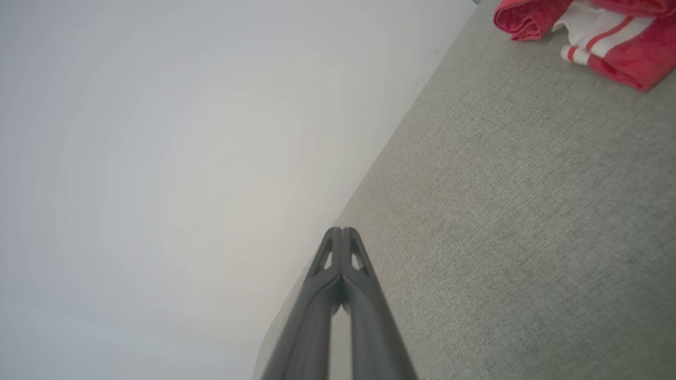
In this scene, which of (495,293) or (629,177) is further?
(495,293)

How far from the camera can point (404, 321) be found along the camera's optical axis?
0.220 metres

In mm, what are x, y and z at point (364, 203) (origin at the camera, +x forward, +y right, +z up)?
(384, 38, -20)

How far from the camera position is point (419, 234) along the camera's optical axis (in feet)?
0.792

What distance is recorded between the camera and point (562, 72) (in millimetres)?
177

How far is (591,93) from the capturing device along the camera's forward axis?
0.153 m

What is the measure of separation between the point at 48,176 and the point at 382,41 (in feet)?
2.308

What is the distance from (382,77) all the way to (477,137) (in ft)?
1.162

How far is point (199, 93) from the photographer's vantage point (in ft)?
1.591

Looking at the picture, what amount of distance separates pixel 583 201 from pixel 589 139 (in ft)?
0.121

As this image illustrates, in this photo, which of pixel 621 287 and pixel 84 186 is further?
pixel 84 186

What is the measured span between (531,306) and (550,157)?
90 mm

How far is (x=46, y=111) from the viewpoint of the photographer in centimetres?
44.3

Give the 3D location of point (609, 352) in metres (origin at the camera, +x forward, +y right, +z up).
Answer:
(0.108, 0.117, -0.070)

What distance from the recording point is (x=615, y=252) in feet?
0.388

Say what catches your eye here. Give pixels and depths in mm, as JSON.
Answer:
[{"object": "garment", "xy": [599, 32], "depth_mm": 148}]

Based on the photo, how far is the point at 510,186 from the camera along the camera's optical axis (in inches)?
7.06

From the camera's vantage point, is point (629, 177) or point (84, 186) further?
point (84, 186)
